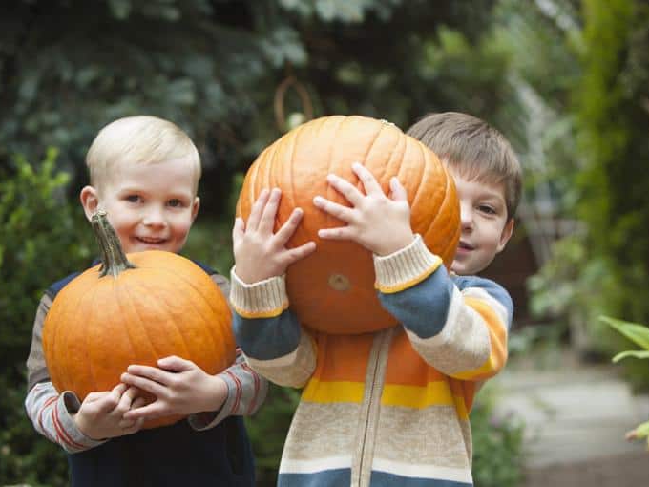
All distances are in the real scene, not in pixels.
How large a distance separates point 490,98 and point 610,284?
70.5 inches

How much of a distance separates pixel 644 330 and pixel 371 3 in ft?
10.4

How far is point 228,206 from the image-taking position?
535 centimetres

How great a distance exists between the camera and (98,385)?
206cm

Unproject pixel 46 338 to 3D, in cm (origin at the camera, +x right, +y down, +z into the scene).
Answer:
(-67, 23, 216)

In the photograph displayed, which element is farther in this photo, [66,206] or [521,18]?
[521,18]

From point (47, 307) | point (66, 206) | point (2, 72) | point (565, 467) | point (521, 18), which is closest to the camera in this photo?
point (47, 307)

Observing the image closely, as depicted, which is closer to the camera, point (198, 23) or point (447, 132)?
point (447, 132)

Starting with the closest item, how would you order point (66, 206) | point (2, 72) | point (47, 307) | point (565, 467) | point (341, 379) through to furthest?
point (341, 379), point (47, 307), point (66, 206), point (2, 72), point (565, 467)

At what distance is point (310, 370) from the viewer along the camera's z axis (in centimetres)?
201

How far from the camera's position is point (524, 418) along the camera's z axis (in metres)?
8.27

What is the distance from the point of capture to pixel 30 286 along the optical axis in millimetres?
3648

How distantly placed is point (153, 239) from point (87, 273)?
0.22 meters

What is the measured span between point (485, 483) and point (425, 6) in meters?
2.90

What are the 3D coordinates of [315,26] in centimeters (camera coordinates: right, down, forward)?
(-6, -141, 579)

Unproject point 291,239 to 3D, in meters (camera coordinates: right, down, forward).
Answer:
(-0.07, -0.01, 1.81)

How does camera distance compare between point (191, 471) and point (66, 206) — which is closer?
point (191, 471)

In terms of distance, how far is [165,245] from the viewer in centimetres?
242

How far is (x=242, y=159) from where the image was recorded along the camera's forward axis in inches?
214

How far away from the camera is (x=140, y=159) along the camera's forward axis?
232 centimetres

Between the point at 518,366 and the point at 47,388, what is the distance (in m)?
10.7

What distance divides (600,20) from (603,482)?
338cm

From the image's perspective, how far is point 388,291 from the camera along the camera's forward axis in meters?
1.73
